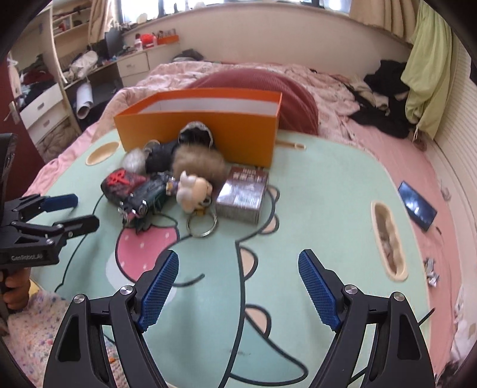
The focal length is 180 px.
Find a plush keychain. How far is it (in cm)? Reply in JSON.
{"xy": [192, 189], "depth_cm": 14.8}
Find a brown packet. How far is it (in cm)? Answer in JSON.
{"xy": [243, 190], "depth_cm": 16.7}
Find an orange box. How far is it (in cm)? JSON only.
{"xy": [243, 134], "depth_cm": 19.2}
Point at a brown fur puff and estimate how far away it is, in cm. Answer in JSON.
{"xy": [200, 162], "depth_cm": 16.6}
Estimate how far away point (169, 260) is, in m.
0.10
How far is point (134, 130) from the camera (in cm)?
21.9
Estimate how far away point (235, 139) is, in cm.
19.8
